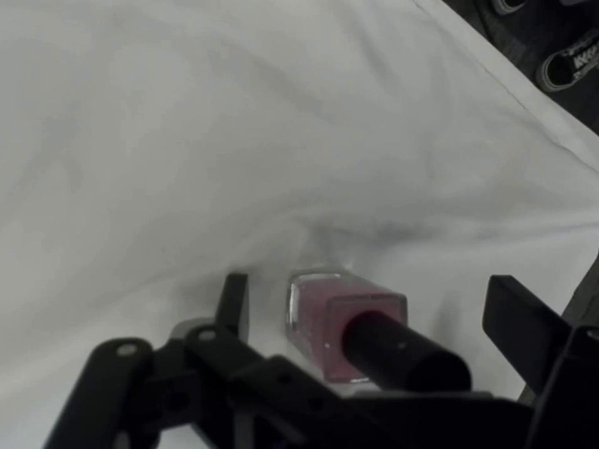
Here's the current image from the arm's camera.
Q1. So which is further, the square pink nail polish bottle near x=312, y=312 or the black cylindrical cap near x=405, y=352?
A1. The square pink nail polish bottle.

Q2. how far is it the black cylindrical cap near x=405, y=352 to the square pink nail polish bottle near x=312, y=312
A2. 1.5 inches.

Q3. Please identify which of point x=566, y=237 and point x=258, y=187 is nearest the camera.
A3. Point x=258, y=187.

Q4. For this image, determine the depth of point x=549, y=259.
A4. 8.0 inches.

Q5. What depth does the camera see point x=108, y=86 at?
A5. 6.3 inches.

